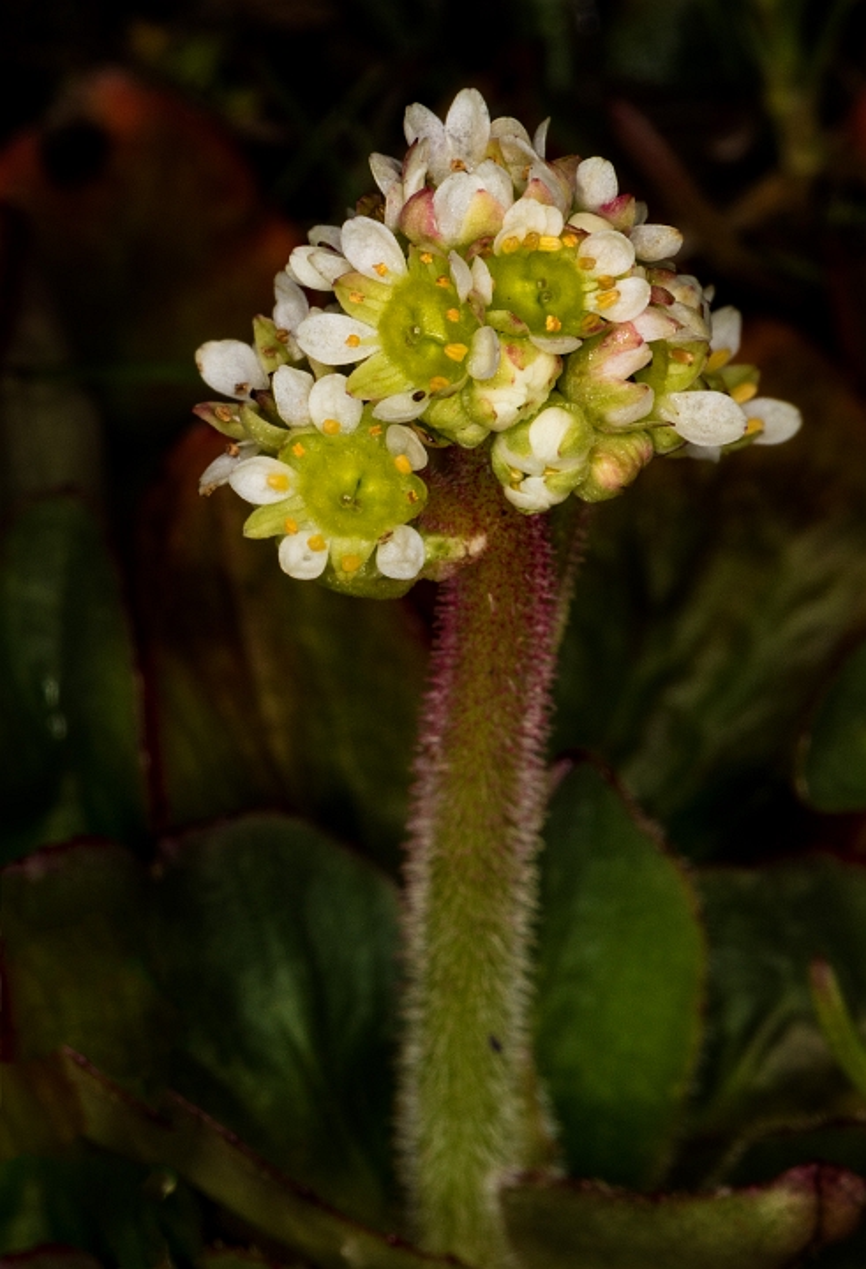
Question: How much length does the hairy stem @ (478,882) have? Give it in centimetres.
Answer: 2.7 centimeters

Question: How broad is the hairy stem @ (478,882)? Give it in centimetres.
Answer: 0.4 centimeters

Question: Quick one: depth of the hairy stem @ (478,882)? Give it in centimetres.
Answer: 8.0 centimeters

